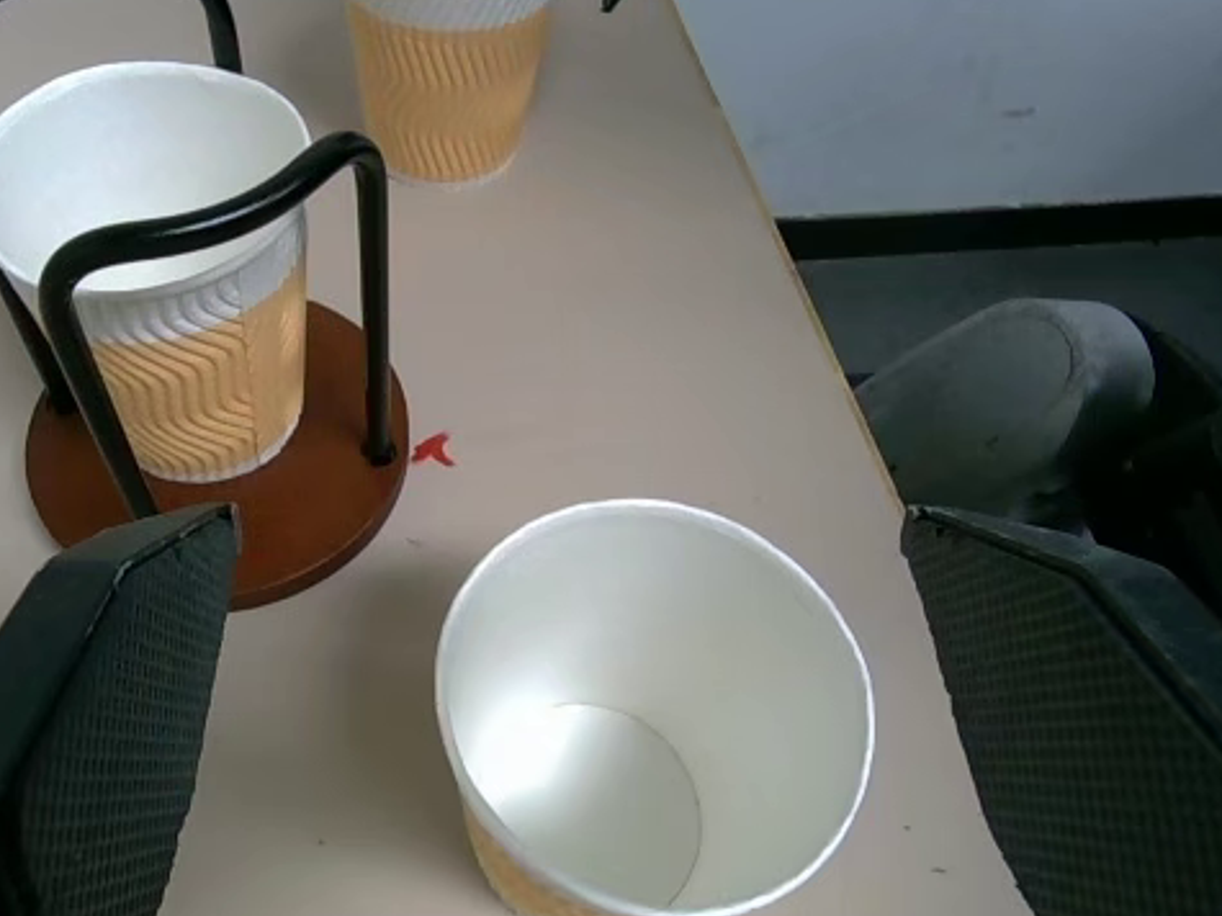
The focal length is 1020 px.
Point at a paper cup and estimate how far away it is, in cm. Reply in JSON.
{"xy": [448, 29], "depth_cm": 29.3}
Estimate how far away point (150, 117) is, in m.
0.23
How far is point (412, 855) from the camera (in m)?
0.23
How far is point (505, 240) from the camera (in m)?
0.34
